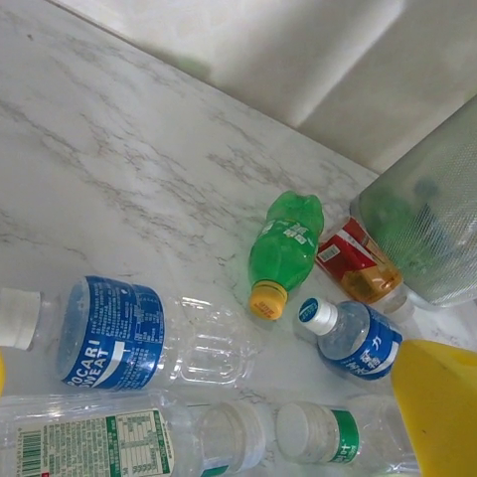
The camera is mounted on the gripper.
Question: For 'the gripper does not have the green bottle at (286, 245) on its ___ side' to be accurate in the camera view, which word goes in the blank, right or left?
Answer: left

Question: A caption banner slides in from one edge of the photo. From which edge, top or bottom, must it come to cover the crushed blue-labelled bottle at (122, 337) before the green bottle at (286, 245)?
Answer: bottom

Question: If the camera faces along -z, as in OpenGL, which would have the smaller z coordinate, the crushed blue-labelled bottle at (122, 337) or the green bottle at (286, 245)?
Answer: the green bottle

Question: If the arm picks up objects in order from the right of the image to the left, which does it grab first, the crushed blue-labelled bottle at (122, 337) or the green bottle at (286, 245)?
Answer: the green bottle

